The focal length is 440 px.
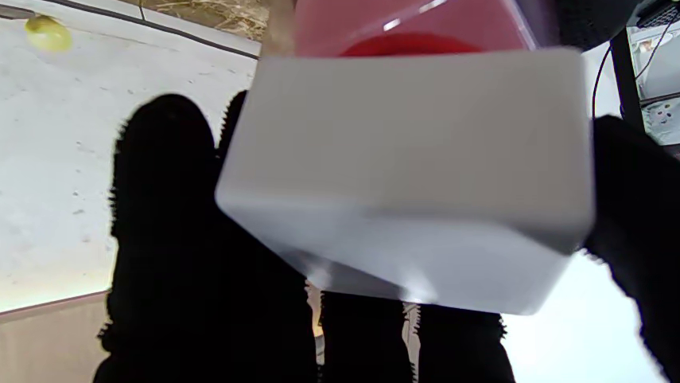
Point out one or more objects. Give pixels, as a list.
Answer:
- lid [414,179]

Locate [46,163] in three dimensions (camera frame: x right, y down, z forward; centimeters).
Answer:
(-27.9, -2.6, 43.3)

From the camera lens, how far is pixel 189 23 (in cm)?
62.4

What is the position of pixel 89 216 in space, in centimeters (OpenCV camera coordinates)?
(-24.6, 2.5, 44.5)

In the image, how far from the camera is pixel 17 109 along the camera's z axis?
43.4cm

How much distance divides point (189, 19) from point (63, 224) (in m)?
0.335

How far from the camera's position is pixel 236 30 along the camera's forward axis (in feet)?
2.178

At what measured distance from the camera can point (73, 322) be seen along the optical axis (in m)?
0.416

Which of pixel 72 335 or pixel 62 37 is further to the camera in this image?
pixel 62 37

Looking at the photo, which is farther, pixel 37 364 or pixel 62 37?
pixel 62 37

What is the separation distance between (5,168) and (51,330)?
0.150 meters

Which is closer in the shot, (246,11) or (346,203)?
(346,203)

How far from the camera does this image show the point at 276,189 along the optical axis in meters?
0.073

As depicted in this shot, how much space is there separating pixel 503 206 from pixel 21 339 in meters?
0.453

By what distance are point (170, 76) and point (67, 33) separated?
0.113 meters

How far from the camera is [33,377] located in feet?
1.259

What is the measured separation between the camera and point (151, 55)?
0.563 metres

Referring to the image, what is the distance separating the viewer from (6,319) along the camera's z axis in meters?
0.378
